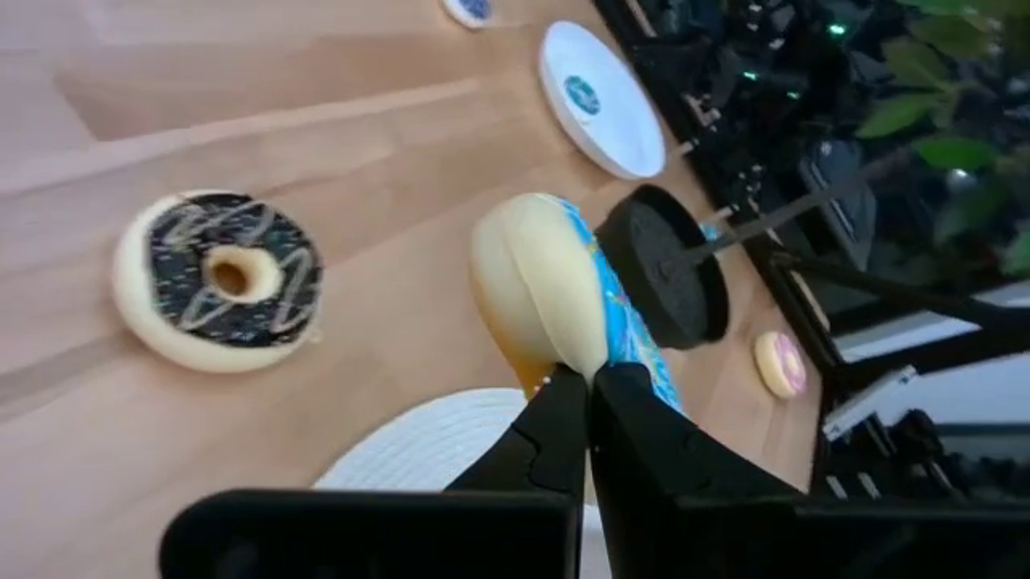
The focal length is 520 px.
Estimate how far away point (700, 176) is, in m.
0.736
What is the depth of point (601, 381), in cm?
9.4
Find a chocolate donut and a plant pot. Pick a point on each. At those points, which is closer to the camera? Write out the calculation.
Chocolate donut: pixel (216, 262), depth ≈ 21.0 cm
Plant pot: pixel (649, 232), depth ≈ 37.0 cm
Compare the depths: 21.0 < 37.0
Answer: chocolate donut
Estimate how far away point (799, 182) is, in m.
0.975
